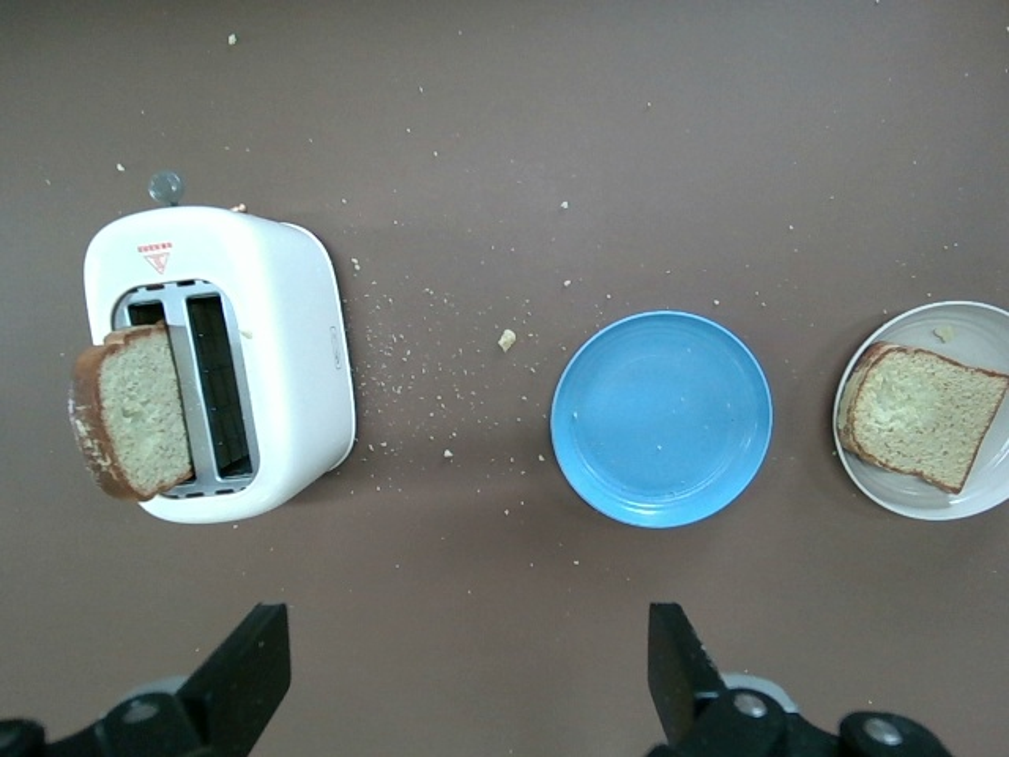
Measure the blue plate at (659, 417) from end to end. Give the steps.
True size ≈ 19.8 cm
Edges: (583, 498), (740, 341)
Size in pixels = √((740 − 583)² + (498 − 341)²) = 222 px
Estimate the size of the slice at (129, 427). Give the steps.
True size ≈ 10.5 cm
Edges: (111, 334), (144, 501)
Size in pixels = √((144 − 111)² + (501 − 334)²) = 170 px
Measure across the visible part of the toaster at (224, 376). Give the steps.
True size ≈ 21.4 cm
Edges: (198, 206), (247, 516)
Size in pixels = √((247 − 198)² + (516 − 206)²) = 314 px
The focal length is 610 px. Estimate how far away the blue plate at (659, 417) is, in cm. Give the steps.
Depth = focal length × true size ÷ size in pixels = 610 × 19.8 ÷ 222 = 54.4 cm
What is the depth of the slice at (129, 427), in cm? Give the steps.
Depth = focal length × true size ÷ size in pixels = 610 × 10.5 ÷ 170 = 37.7 cm
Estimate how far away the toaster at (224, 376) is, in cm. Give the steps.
Depth = focal length × true size ÷ size in pixels = 610 × 21.4 ÷ 314 = 41.6 cm
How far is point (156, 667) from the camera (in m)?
0.623
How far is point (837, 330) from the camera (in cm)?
55.4
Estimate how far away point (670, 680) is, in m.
0.126
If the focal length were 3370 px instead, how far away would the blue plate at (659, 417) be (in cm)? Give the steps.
Depth = focal length × true size ÷ size in pixels = 3370 × 19.8 ÷ 222 = 300.6 cm
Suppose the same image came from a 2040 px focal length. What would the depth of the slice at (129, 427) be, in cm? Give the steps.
Depth = focal length × true size ÷ size in pixels = 2040 × 10.5 ÷ 170 = 126.0 cm
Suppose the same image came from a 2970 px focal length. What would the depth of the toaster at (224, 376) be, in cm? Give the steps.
Depth = focal length × true size ÷ size in pixels = 2970 × 21.4 ÷ 314 = 202.4 cm
